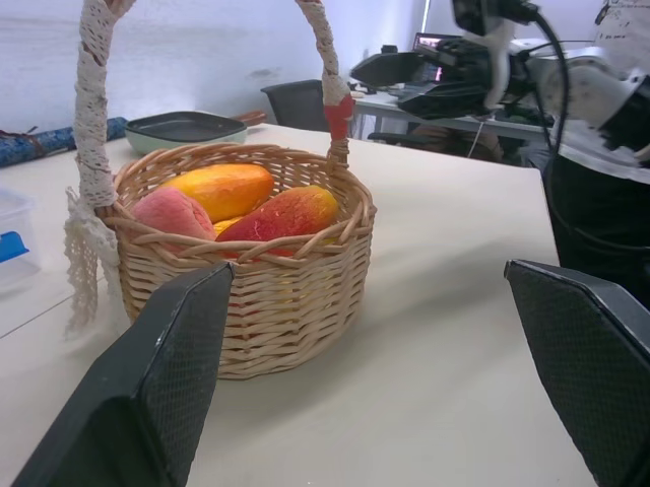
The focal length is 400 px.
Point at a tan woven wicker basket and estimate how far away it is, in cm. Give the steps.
Location: (297, 294)
Edge pixels: (119, 266), (369, 256)
Size in the image = √((369 − 119)² + (266 − 256)²) = 250 px
Actual size ≈ 14.8 cm
Distance from the camera = focal length × actual size / size in the image = 400 × 14.8 / 250 = 23.7 cm
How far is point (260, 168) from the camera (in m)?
0.347
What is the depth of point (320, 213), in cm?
29.8
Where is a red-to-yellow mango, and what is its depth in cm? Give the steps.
Location: (229, 190)
Edge pixels: (213, 165), (227, 218)
Size in the image = √((227 − 213)² + (218 − 165)²) = 55 px
Actual size ≈ 4.7 cm
Distance from the camera = focal length × actual size / size in the image = 400 × 4.7 / 55 = 34.2 cm
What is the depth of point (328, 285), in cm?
24.2
